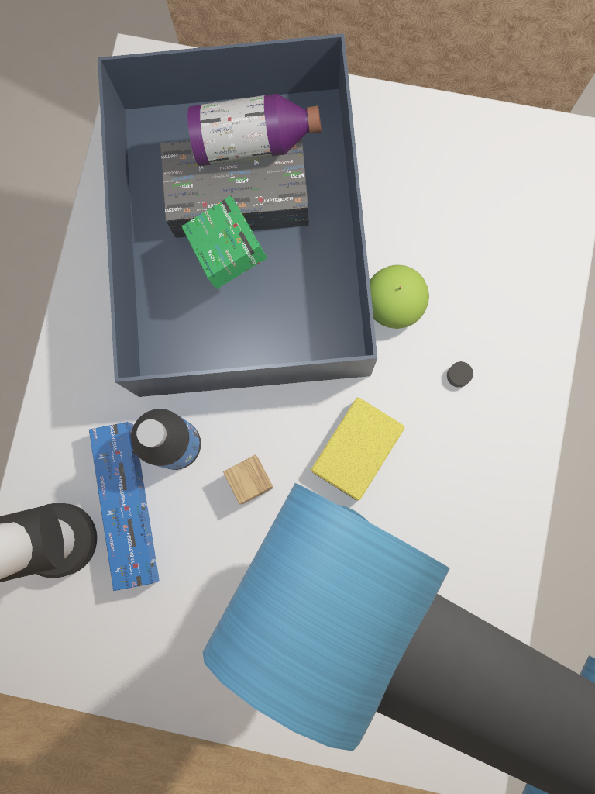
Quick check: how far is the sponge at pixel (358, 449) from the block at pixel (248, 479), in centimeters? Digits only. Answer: 14.0
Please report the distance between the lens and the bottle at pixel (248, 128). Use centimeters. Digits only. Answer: 89.7
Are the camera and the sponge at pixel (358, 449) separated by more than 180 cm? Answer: no
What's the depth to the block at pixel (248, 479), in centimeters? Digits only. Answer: 93.8
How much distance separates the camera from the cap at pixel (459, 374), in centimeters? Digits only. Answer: 97.5
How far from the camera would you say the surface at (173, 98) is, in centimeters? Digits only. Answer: 103.8
